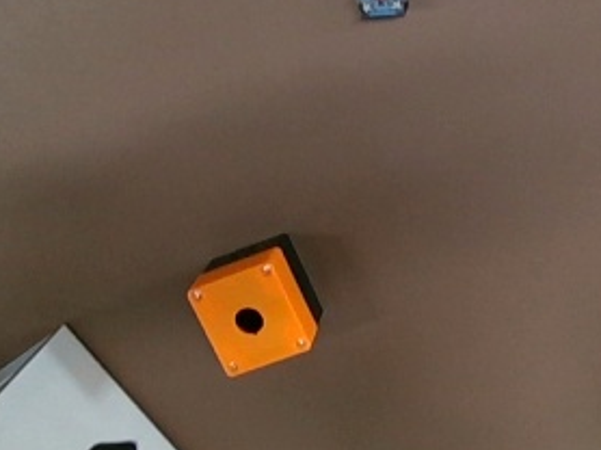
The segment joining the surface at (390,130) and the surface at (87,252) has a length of 27.6 cm.
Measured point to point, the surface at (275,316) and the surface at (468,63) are 24.3 cm apart.
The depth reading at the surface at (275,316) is 66.0 cm.
